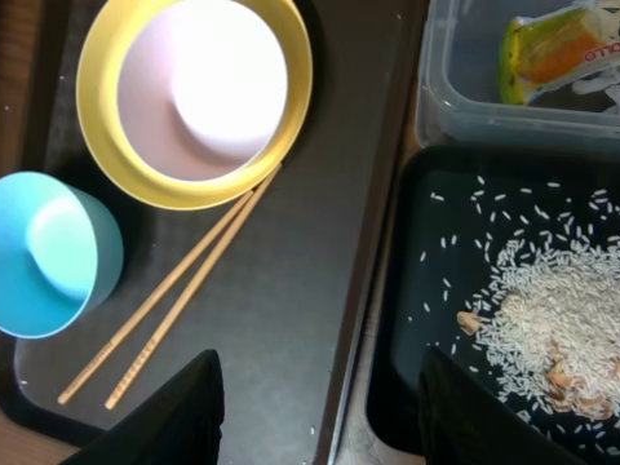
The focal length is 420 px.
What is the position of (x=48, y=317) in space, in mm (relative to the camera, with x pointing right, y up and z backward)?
(-204, -66, -325)

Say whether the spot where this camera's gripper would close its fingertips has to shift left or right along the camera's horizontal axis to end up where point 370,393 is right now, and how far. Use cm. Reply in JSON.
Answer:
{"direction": "right", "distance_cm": 3.9}

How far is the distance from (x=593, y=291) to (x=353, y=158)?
178mm

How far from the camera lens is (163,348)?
1.091 ft

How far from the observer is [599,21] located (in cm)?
24.8

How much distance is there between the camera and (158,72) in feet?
1.010

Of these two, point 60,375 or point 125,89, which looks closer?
point 125,89

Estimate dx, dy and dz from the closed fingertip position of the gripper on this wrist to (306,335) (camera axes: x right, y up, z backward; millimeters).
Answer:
(-3, -40, -211)

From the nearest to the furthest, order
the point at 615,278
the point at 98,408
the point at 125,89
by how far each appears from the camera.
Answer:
the point at 615,278, the point at 125,89, the point at 98,408

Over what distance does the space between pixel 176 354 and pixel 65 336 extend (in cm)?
10.4

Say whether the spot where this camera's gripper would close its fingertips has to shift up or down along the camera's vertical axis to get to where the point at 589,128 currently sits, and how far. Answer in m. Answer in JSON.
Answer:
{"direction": "up", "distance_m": 0.078}

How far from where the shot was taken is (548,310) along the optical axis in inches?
10.57

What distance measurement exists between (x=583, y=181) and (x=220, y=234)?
0.250 meters

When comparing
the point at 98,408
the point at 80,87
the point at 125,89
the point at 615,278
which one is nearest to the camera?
the point at 615,278

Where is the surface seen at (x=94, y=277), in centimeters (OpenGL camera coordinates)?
(-15.0, -3.1, -29.3)

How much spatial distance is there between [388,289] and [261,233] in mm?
101

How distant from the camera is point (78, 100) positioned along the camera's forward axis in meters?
0.320

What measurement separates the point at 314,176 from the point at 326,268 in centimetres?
6.7

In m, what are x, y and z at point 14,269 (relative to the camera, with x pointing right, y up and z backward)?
(-0.241, -0.030, -0.340)

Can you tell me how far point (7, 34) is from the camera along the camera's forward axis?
365mm

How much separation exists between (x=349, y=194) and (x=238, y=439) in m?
0.204

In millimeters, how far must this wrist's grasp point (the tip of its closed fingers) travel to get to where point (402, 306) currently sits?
208

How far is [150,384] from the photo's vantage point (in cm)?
33.5

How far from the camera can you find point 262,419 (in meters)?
0.315

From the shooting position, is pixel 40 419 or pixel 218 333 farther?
pixel 40 419

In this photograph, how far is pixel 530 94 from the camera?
0.251 meters

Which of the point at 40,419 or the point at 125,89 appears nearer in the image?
the point at 125,89
